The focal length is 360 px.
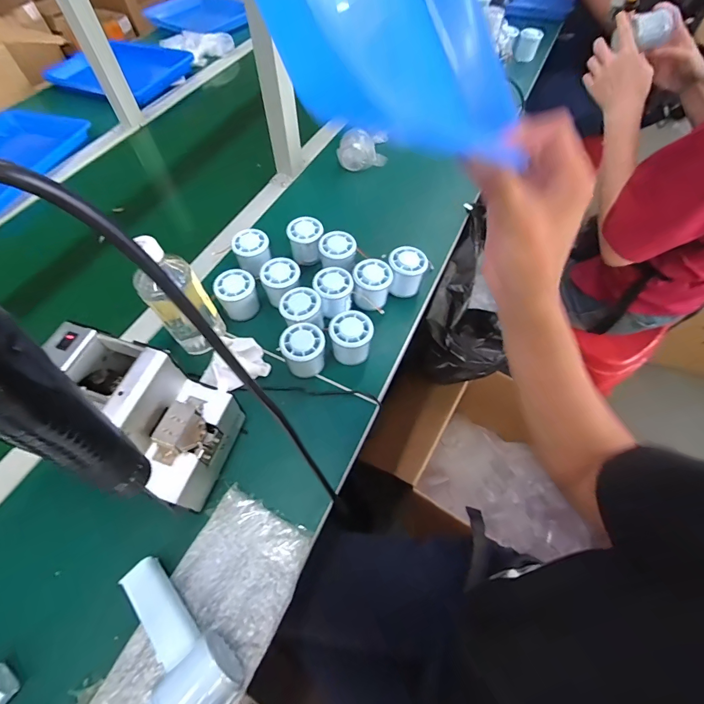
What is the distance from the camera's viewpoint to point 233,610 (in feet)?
1.234

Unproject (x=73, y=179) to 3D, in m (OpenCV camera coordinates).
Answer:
(-0.618, -0.384, 0.765)

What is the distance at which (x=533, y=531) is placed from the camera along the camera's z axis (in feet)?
3.494

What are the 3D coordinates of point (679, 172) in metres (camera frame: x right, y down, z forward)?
(0.427, -0.236, 0.483)

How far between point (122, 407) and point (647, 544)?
491mm

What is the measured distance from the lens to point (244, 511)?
1.392ft

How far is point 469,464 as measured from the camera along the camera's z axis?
1.155 m

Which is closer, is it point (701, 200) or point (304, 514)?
point (304, 514)

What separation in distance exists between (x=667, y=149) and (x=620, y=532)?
488 millimetres

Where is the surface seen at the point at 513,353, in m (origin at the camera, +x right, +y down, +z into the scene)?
(0.151, 0.001, 0.348)

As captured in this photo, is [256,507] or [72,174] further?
[72,174]

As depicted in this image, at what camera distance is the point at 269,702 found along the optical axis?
56.5 cm

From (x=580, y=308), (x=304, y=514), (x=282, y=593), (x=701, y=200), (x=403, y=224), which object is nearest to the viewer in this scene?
(x=282, y=593)

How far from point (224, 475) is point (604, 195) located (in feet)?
2.426

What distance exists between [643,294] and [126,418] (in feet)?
2.924

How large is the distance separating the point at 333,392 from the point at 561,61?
1.645 metres

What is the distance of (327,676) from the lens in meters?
0.514

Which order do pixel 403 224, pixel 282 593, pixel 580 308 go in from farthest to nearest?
pixel 580 308 > pixel 403 224 > pixel 282 593

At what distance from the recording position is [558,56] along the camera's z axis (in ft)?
4.444

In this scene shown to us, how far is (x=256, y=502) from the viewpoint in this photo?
16.89 inches

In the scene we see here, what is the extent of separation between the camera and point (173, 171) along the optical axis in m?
0.949

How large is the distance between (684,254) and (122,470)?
2.808ft

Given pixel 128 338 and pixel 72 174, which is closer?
pixel 128 338
